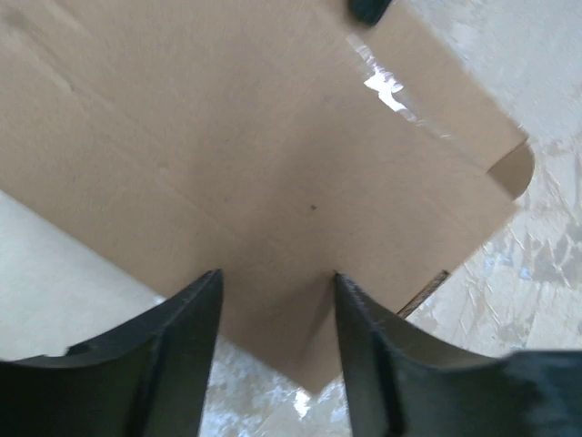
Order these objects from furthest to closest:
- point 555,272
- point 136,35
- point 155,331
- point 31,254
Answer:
point 555,272 → point 31,254 → point 136,35 → point 155,331

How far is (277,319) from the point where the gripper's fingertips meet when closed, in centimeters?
1.9

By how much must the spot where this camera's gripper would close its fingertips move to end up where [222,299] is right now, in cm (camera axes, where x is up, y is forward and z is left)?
(-0.7, -0.6, 2.2)

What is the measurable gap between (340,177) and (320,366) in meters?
0.085

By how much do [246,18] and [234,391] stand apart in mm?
184

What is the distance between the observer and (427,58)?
15.4cm

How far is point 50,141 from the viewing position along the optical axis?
0.436 ft

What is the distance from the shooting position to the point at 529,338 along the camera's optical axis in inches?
8.95

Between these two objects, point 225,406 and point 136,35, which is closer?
point 136,35

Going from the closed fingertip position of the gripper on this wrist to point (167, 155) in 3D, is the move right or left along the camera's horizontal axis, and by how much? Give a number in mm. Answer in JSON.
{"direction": "left", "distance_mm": 43}

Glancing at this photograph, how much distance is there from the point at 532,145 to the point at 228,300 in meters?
0.231

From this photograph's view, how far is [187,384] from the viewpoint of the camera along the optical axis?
9.6 cm

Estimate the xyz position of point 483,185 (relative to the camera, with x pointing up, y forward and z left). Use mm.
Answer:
(16, 152, -80)

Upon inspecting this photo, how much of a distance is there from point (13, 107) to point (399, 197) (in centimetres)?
15.3

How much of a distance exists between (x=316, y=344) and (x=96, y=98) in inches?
5.31

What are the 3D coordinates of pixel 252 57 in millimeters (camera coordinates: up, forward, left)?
(65, 140, 18)

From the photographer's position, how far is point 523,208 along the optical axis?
23.8 centimetres

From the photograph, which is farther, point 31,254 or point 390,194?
point 31,254

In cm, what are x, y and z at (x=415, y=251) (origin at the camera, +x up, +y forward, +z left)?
(-1.3, 15.4, -5.1)

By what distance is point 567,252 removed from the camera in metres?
0.239

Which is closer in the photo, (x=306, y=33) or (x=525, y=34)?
(x=306, y=33)

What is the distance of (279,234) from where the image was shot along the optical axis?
5.89 inches

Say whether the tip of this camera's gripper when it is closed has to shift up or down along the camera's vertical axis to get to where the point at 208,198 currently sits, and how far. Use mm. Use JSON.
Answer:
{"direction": "up", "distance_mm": 34}

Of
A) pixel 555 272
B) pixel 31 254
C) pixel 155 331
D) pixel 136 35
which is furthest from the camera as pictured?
pixel 555 272

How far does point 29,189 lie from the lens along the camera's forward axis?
0.134 m

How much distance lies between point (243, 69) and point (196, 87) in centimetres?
2.0

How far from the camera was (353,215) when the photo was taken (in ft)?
0.492
